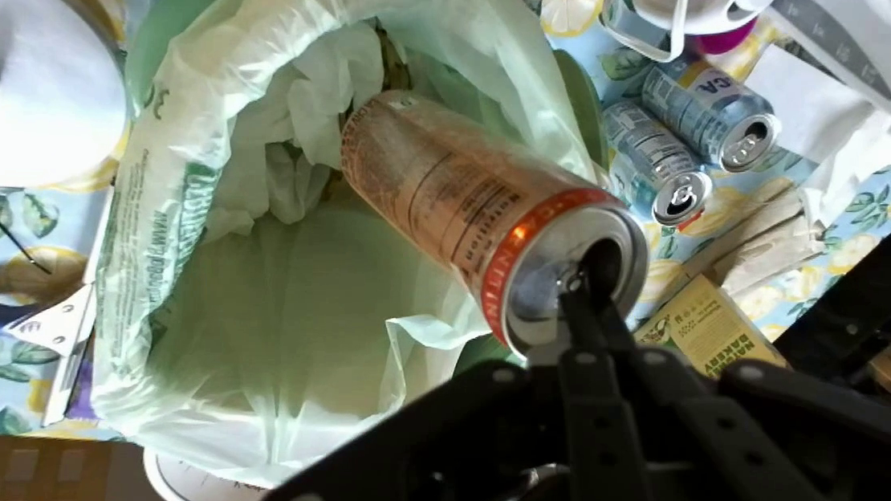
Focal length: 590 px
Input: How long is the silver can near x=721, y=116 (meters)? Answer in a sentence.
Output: The true length of the silver can near x=721, y=116, not its pixel size, is 0.121 m.
